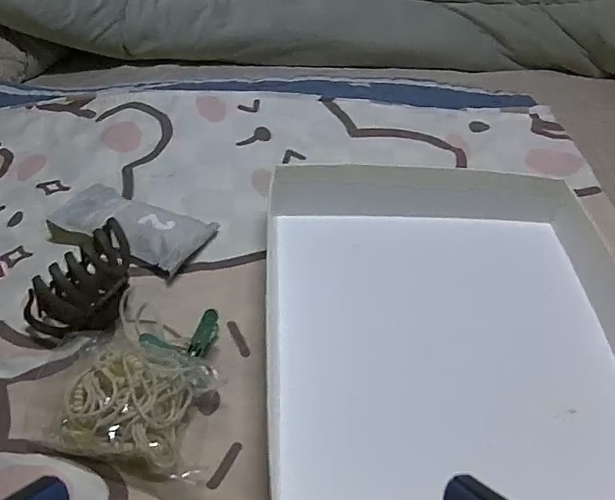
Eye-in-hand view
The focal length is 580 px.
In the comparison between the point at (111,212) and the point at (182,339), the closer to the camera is the point at (182,339).
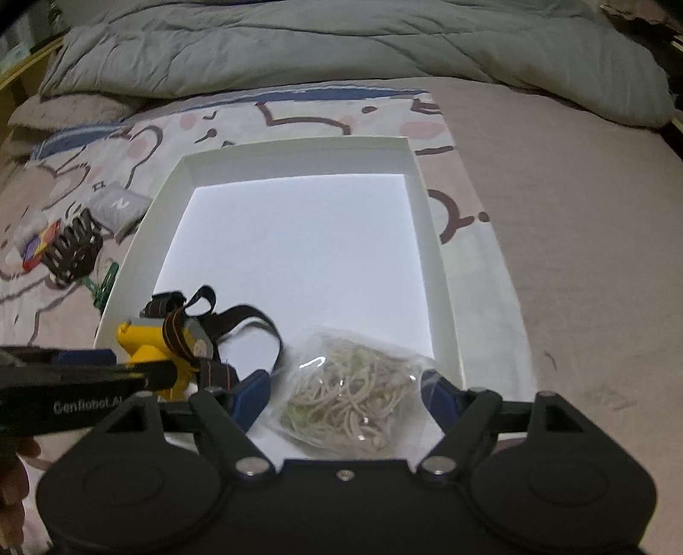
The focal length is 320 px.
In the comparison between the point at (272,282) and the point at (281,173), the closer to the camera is the point at (272,282).
